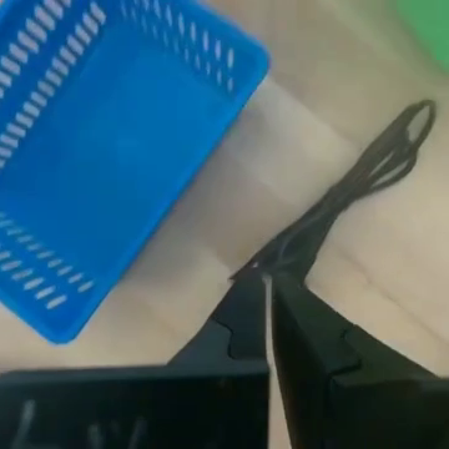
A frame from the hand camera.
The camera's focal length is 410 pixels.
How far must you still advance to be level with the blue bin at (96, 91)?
Looks like 141 millimetres.
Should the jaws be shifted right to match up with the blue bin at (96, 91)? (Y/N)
N
